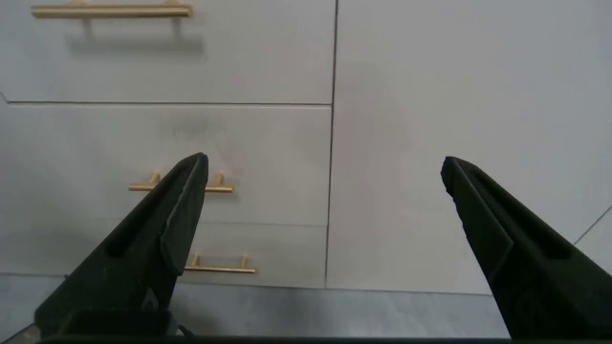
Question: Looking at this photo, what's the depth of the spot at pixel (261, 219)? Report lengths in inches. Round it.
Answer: 20in, roughly.

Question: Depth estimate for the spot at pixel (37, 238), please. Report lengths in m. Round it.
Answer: Roughly 0.62m from the viewpoint.

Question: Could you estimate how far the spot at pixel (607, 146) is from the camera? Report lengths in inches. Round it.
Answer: Its depth is about 15in.

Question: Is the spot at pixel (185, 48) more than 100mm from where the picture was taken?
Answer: yes

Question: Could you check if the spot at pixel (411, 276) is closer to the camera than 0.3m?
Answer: no

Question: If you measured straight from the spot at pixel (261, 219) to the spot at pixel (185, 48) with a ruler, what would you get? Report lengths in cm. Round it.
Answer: That's roughly 29cm.

